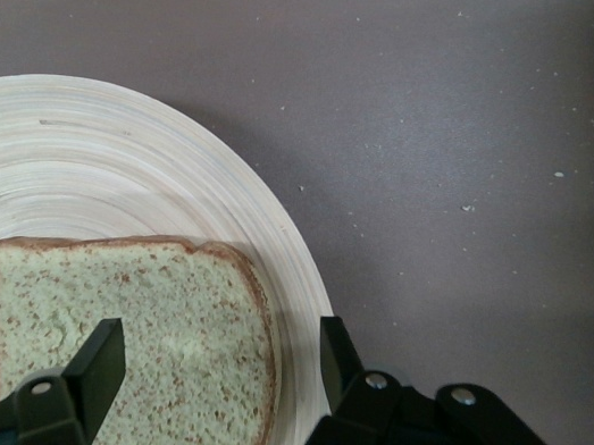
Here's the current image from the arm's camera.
Where does the plate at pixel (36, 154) sit laterally compared with the fingertips? Tell me briefly. About 9.9 centimeters left.
How far must the fingertips go to be at the bread at pixel (191, 303)? Tell me briefly. About 3.3 centimeters straight-line.
How far must I push the gripper forward so the fingertips line up with the plate? Tell me briefly. Roughly 7.1 centimeters.
